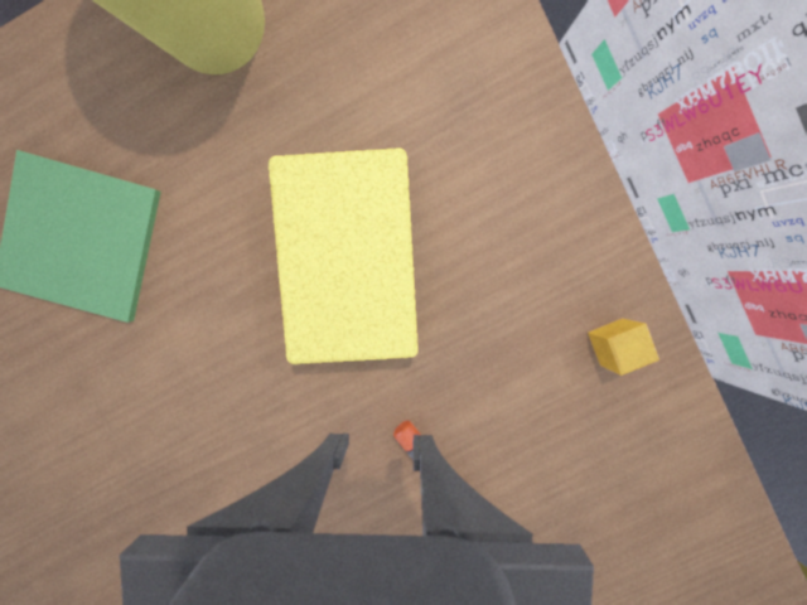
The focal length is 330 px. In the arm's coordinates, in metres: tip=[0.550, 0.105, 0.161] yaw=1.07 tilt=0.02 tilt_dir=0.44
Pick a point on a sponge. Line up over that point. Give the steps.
Sponge: pixel (344, 255)
Going straight down, the gripper lands at: (390, 365)
Offset right in the image: about -0.024 m
Offset up in the image: about 0.069 m
Image right, in the arm's axes = (cos(yaw), sin(yaw)) = (cos(1.07), sin(1.07)) = (0.480, 0.877)
Image up, in the arm's axes = (-sin(yaw), cos(yaw)) = (-0.877, 0.480)
Move = offset right * image right + offset up * image up = -0.024 * (0.480, 0.877) + 0.069 * (-0.877, 0.480) = (-0.072, 0.012) m
Goal = tip + move = (0.550, 0.105) + (-0.072, 0.012) = (0.478, 0.117) m
Distance to move = sqrt((-0.072)^2 + 0.012^2) = 0.073 m
Lined up before moving (within 0.02 m)? 0.073 >= 0.02, so no
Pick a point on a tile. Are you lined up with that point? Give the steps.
Tile: pixel (76, 237)
Going straight down, the gripper lands at: (390, 365)
Offset right in the image: about -0.191 m
Offset up in the image: about 0.079 m
Image right, in the arm's axes = (cos(yaw), sin(yaw)) = (cos(1.07), sin(1.07)) = (0.480, 0.877)
Image up, in the arm's axes = (-sin(yaw), cos(yaw)) = (-0.877, 0.480)
Move = offset right * image right + offset up * image up = -0.191 * (0.480, 0.877) + 0.079 * (-0.877, 0.480) = (-0.161, -0.130) m
Goal = tip + move = (0.550, 0.105) + (-0.161, -0.130) = (0.389, -0.025) m
Distance to move = sqrt((-0.161)^2 + (-0.130)^2) = 0.207 m
Lined up (within 0.02 m)? 0.207 >= 0.02, so no
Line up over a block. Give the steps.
Block: pixel (623, 345)
Going straight down, the gripper lands at: (390, 365)
Offset right in the image: about 0.134 m
Offset up in the image: about 0.019 m
Image right, in the arm's axes = (cos(yaw), sin(yaw)) = (cos(1.07), sin(1.07)) = (0.480, 0.877)
Image up, in the arm's axes = (-sin(yaw), cos(yaw)) = (-0.877, 0.480)
Move = offset right * image right + offset up * image up = 0.134 * (0.480, 0.877) + 0.019 * (-0.877, 0.480) = (0.048, 0.127) m
Goal = tip + move = (0.550, 0.105) + (0.048, 0.127) = (0.598, 0.232) m
Distance to move = sqrt(0.048^2 + 0.127^2) = 0.136 m
Lined up before moving (within 0.02 m)? 0.136 >= 0.02, so no
